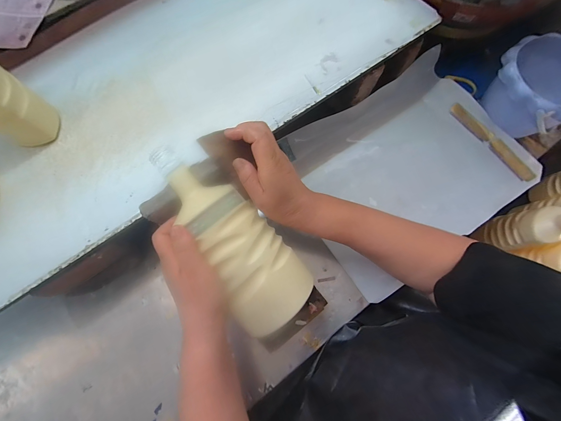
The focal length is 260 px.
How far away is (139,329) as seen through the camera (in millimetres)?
407

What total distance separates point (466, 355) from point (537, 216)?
1.528 feet

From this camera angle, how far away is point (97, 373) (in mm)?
389

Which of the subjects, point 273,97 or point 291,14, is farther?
point 291,14

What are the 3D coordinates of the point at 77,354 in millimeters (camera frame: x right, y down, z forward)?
(-318, 224, 395)

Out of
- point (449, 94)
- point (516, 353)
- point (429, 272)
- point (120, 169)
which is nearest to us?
point (516, 353)

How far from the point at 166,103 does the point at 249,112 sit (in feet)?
0.431

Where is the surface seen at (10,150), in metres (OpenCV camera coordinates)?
(-0.405, -0.090, 0.369)

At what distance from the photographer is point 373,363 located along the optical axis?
27.3 cm

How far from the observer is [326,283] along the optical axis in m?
0.424

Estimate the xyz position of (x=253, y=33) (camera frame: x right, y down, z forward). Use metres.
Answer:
(-0.045, -0.288, 0.407)

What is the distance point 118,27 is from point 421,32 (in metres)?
0.497

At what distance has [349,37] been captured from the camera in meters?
0.396

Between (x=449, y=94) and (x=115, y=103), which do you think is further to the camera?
(x=449, y=94)

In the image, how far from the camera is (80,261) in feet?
1.075

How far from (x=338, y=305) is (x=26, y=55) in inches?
25.73

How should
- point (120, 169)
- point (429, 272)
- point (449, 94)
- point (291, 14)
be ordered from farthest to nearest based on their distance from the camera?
point (449, 94) > point (291, 14) > point (120, 169) > point (429, 272)

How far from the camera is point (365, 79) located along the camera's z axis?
40.2cm

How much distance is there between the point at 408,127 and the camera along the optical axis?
19.78 inches

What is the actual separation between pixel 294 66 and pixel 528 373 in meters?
0.419

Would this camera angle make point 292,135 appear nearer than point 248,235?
No

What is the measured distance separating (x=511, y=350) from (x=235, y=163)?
30.7 centimetres

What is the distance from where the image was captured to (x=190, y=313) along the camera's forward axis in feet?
0.873
